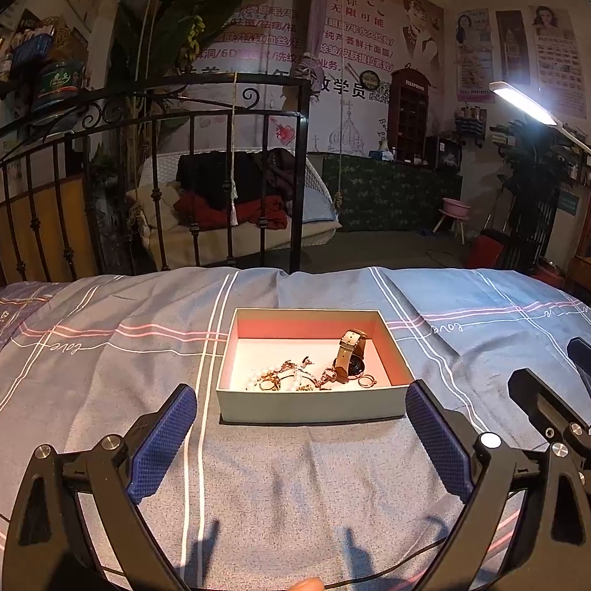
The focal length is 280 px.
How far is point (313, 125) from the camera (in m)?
2.284
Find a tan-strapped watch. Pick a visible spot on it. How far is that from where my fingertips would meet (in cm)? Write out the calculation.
Where the fingertips would meet: at (301, 379), depth ≈ 13.1 cm
Tan-strapped watch: at (353, 339), depth ≈ 30.8 cm
Forward = object depth - fingertip depth = 30.8 - 13.1 = 17.7 cm
Right of the fingertips ≈ 5.9 cm
Down from the fingertips ≈ 0.3 cm
Total distance = sqrt(forward^2 + right^2 + down^2) = sqrt(17.7^2 + 5.9^2 + 0.3^2) = 18.7 cm
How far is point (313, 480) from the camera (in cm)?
20.7
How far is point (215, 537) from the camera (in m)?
0.149
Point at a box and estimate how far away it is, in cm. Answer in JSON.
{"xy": [262, 337], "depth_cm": 38.5}
